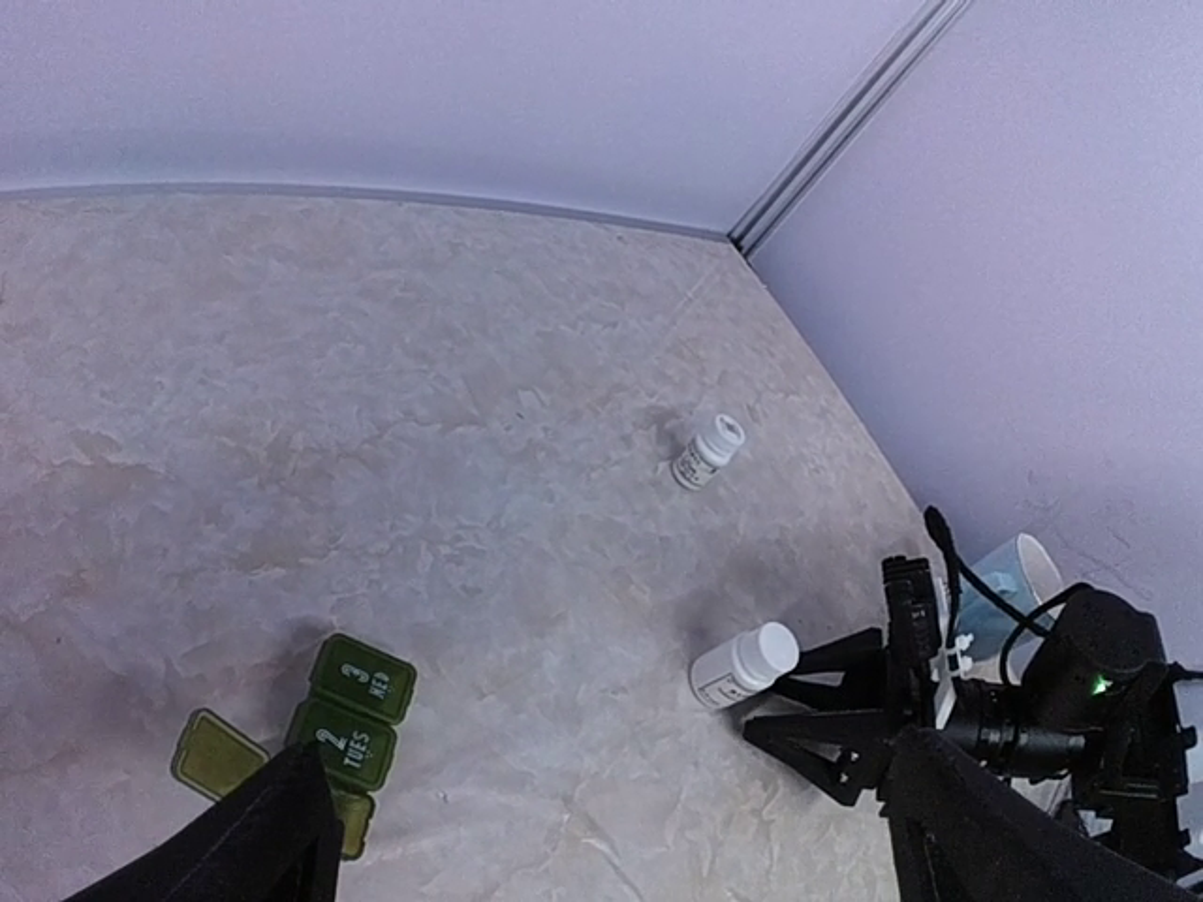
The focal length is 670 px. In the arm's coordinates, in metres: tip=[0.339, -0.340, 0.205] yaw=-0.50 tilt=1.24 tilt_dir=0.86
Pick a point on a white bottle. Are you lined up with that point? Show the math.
White bottle: at (745, 666)
Going straight down, the gripper lands at: (363, 862)
Offset right in the picture ≈ 0.177 m
Offset up in the picture ≈ 0.114 m
Picture right, in the arm's axes = (cos(yaw), sin(yaw)) = (cos(-0.50), sin(-0.50)) = (0.878, -0.479)
Picture up, in the arm's axes = (-sin(yaw), cos(yaw)) = (0.479, 0.878)
Move = offset right × picture right + offset up × picture up = 0.177 × (0.878, -0.479) + 0.114 × (0.479, 0.878) = (0.210, 0.015) m
Target = tip + move = (0.339, -0.340) + (0.210, 0.015) = (0.549, -0.325) m
Length of the move = √(0.210² + 0.015²) = 0.211 m
Lined up (within 0.02 m)? 0.211 ≥ 0.02, so no
